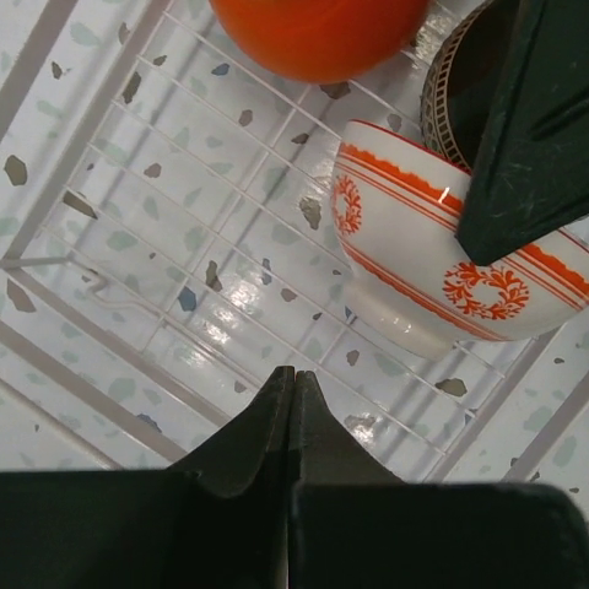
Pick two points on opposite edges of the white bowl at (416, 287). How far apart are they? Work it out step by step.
Actual size ~ 8.5 cm
Edge pixels: (332, 198), (550, 329)
Apparent size = sqrt((550 - 332)**2 + (329 - 198)**2) = 254 px
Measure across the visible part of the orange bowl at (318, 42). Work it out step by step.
Actual size ~ 8.0 cm
Edge pixels: (236, 41), (409, 41)
Apparent size = 409 - 236 = 173 px
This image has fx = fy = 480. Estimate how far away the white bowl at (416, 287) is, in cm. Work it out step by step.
Depth = focal length * actual size / apparent size = 480 * 8.5 / 254 = 16.1 cm
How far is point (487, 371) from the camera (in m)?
0.296
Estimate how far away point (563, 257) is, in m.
0.132
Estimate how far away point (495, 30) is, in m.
0.191
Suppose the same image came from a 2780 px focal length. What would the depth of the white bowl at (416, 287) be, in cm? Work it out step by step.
Depth = focal length * actual size / apparent size = 2780 * 8.5 / 254 = 93.0 cm
